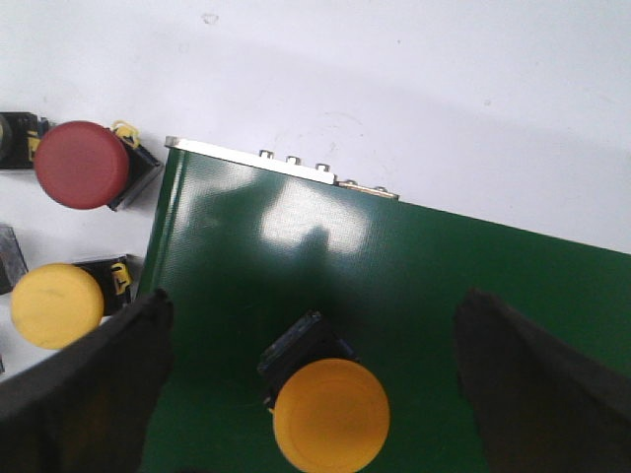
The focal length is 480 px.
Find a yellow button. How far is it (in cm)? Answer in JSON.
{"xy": [331, 411], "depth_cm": 14.7}
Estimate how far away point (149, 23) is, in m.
0.281
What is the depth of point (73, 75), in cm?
27.5
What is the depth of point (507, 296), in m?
0.242
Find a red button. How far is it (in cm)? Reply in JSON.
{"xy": [82, 162], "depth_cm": 20.7}
